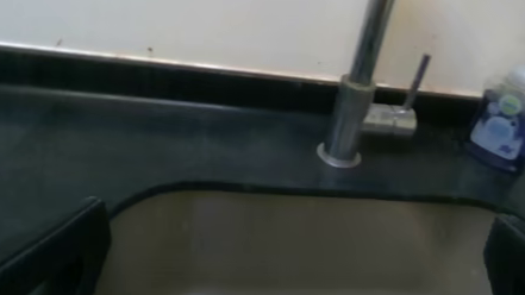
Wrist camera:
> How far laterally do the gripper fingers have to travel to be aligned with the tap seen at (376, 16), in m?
Right by 0.06 m.
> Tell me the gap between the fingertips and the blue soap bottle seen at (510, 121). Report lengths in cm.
44 cm.
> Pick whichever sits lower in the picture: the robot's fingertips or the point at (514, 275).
The point at (514, 275).
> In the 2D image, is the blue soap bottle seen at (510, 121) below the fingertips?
No.
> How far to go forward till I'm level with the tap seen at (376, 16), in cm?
29 cm.
